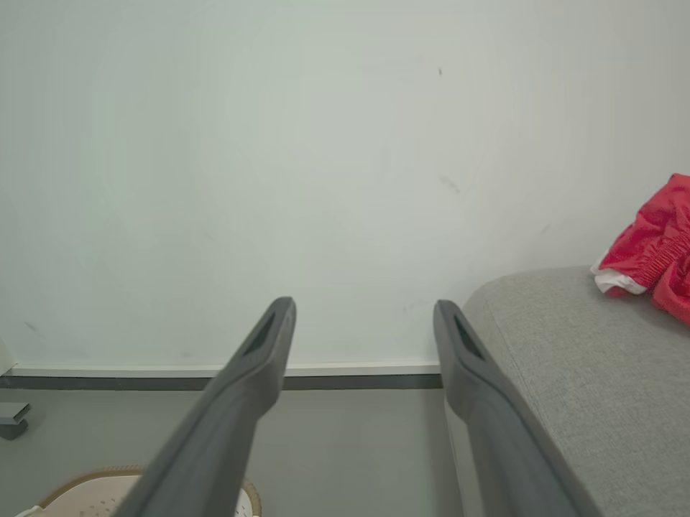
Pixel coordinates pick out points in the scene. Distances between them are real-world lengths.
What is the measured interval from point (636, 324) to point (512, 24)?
0.414 m

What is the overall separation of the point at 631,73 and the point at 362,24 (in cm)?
38.1

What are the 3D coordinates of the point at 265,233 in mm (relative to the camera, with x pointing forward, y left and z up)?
(629, 140, 44)

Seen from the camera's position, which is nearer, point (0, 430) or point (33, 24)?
point (33, 24)

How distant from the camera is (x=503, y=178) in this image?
0.548m

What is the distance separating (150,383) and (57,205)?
416mm

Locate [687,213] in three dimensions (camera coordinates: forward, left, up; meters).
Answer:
(0.300, -0.317, 0.043)

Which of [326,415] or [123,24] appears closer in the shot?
[123,24]

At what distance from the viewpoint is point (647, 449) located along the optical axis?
0.681ft

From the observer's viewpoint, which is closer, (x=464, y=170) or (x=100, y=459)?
(x=464, y=170)

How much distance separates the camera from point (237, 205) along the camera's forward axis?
615 millimetres

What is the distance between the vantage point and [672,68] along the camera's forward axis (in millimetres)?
459

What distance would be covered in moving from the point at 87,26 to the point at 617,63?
0.753 m

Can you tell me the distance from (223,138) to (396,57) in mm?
287

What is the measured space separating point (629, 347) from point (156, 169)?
68.6 cm

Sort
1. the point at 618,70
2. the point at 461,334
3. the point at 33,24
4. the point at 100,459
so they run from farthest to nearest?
the point at 100,459 → the point at 33,24 → the point at 618,70 → the point at 461,334

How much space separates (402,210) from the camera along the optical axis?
0.587m

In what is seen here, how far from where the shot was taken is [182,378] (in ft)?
2.573

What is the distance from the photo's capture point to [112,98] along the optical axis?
1.858ft

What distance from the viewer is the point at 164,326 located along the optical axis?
29.06 inches

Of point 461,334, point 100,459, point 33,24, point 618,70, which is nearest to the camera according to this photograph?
point 461,334

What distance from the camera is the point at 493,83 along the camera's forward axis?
500 mm

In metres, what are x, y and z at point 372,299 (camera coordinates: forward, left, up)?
(0.662, -0.051, -0.078)
